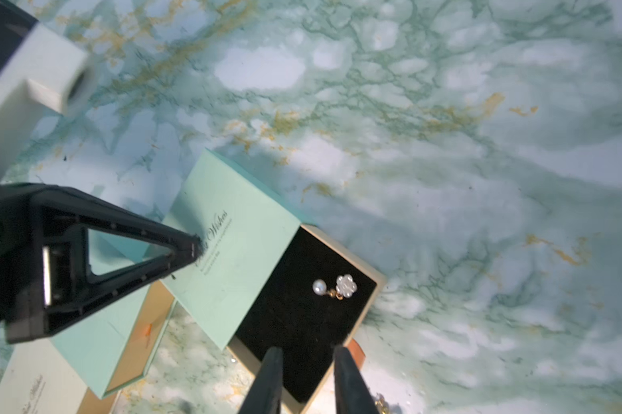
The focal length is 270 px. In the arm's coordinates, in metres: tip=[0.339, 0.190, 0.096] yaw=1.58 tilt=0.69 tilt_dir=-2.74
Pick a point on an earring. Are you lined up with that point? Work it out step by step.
Earring: at (345, 289)
Where the gripper would land if it went straight down: (301, 363)
Gap right in the picture ≈ 0.008 m
Gap up in the picture ≈ 0.019 m
Picture right, in the arm's axes = (cos(yaw), sin(yaw)) = (cos(1.58), sin(1.58)) = (-0.009, 1.000)
Picture up, in the arm's axes = (-sin(yaw), cos(yaw)) = (-1.000, -0.009)
Move = gap right × picture right + gap up × picture up = 0.008 × (-0.009, 1.000) + 0.019 × (-1.000, -0.009) = (-0.019, 0.008) m
Target = tip + move = (0.339, 0.190) + (-0.019, 0.008) = (0.320, 0.198) m
Length of the move = √((-0.019)² + 0.008²) = 0.021 m
Lined up (within 0.02 m)? 0.021 ≥ 0.02, so no
